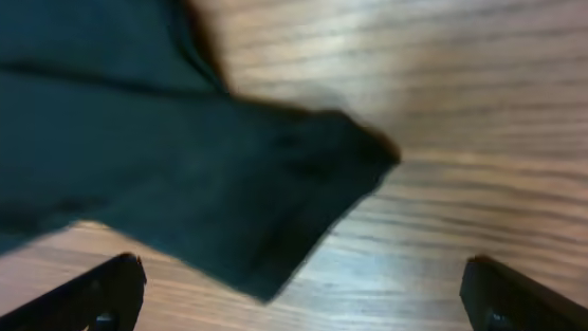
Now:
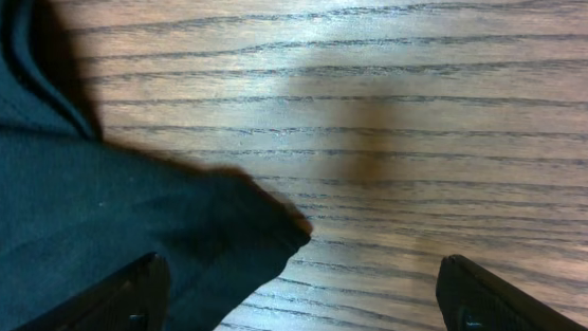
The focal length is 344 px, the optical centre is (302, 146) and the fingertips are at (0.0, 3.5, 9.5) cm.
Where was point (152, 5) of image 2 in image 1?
out of view
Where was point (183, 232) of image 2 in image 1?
[300, 160]
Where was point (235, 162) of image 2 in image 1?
[334, 102]
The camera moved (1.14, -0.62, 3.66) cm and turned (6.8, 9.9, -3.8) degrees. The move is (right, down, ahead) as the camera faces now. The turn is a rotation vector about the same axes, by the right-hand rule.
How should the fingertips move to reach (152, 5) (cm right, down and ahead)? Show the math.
Same point in image 1: out of view, so can't triangulate
Depth ≈ 11.4 cm
Right of the camera = (x - centre x) * depth / focal length = (152 - 302) * 11.4 / 344 = -5.0 cm
Down from the camera = (y - centre y) * depth / focal length = (5 - 146) * 11.4 / 344 = -4.7 cm
From the fingertips = (right, down, depth) - fingertips = (-5.0, -4.7, 11.4) - (0.0, 3.5, 9.5) = (-5.0, -8.2, 1.9) cm
Is that point where the fingertips would close? no
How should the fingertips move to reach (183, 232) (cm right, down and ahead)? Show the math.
Same point in image 1: (300, 160)
Lens distortion: small
Without the rotation = (300, 160) rotated by (-6.8, -9.9, 3.8) degrees = (237, 200)
Parallax in x = 237 - 183 = 54 px
Pixels from centre = 237 - 302 = -65 px
Depth = (focal length * move right - pixels from centre * move ahead) / parallax = (344 * 1.14 - (-65) * 3.66) / 54 = (392.16 - (-237.9)) / 54 = 630.06 / 54 = 11.7 cm
Right of the camera = (x - centre x) * depth / focal length = (183 - 302) * 11.7 / 344 = -4.0 cm
Down from the camera = (y - centre y) * depth / focal length = (232 - 146) * 11.7 / 344 = 2.9 cm
From the fingertips = (right, down, depth) - fingertips = (-4.0, 2.9, 11.7) - (0.0, 3.5, 9.5) = (-4.0, -0.6, 2.2) cm
Is that point where the fingertips would close? no
